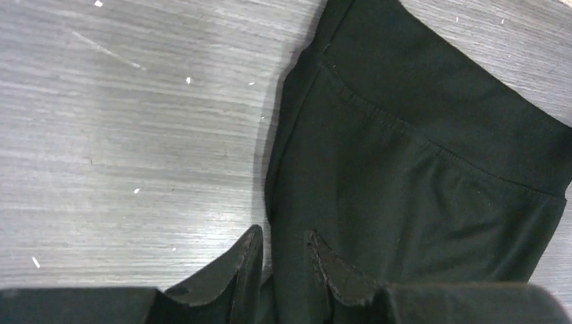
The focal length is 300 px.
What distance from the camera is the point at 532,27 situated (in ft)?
0.74

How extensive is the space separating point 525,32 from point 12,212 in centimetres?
36.2

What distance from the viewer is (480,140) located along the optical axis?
0.25m

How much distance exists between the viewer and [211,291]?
0.250ft

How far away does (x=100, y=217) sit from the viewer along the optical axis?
0.18 metres

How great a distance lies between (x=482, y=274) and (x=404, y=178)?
0.16 metres

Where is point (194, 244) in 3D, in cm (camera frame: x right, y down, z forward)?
(-6.2, 5.6, 20.2)

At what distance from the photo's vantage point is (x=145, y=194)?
18.2 cm

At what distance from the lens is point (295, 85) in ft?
0.60

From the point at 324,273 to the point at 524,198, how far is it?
0.29 metres

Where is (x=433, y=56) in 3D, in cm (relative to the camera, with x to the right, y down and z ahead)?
(10.2, -7.3, 20.6)

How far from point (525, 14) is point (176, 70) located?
0.25m

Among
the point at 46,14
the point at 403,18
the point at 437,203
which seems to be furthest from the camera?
the point at 437,203

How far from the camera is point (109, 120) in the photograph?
163 mm

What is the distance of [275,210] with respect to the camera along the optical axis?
0.20 meters

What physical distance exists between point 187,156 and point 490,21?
231 mm

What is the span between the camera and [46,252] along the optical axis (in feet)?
0.58

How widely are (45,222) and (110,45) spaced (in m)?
0.11

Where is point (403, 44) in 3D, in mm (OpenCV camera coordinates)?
(77, -77, 196)

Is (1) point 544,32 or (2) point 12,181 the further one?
(1) point 544,32

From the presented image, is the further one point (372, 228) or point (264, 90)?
point (372, 228)

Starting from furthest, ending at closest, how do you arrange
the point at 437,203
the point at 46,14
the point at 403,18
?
the point at 437,203, the point at 403,18, the point at 46,14

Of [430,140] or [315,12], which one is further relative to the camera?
[430,140]
